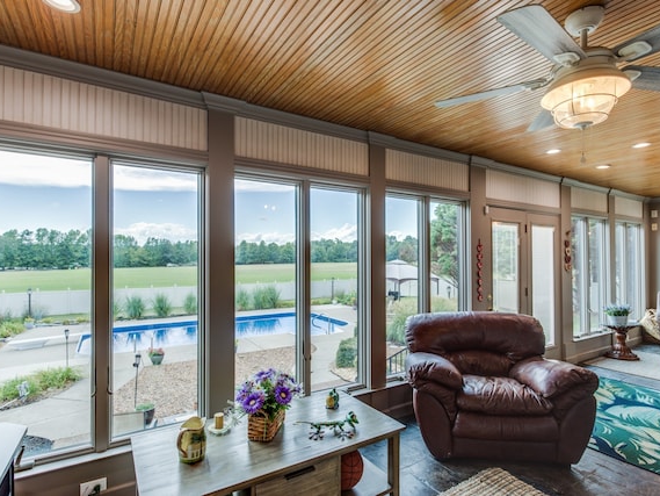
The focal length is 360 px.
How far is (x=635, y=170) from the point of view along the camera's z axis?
4.85 meters

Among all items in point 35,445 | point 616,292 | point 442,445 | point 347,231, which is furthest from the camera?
point 616,292

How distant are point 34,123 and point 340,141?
225 cm

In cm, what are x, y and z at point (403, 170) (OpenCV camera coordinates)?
(77, -82, 380)

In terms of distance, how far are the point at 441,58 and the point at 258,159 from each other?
5.10ft

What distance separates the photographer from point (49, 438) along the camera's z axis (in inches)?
90.9

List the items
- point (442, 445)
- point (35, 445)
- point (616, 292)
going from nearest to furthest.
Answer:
1. point (35, 445)
2. point (442, 445)
3. point (616, 292)

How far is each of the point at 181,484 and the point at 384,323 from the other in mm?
2324

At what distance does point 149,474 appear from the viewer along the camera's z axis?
1720mm

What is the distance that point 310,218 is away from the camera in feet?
10.9

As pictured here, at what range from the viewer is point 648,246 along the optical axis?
695 centimetres

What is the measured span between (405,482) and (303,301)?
1569mm

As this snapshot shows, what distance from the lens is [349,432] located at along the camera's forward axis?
2.09 meters

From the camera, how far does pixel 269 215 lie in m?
3.19

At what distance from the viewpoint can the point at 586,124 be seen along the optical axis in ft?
5.79

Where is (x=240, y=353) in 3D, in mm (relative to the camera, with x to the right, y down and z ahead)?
(-728, 862, 2984)

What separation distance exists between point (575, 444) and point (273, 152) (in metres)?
3.21

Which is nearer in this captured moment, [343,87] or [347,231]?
[343,87]

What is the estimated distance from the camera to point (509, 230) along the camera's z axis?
480 centimetres

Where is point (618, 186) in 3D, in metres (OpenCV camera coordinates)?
(4.86, -1.04, 5.98)

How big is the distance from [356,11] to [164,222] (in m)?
1.94

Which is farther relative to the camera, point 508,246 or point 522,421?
point 508,246

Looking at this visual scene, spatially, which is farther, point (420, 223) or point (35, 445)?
point (420, 223)
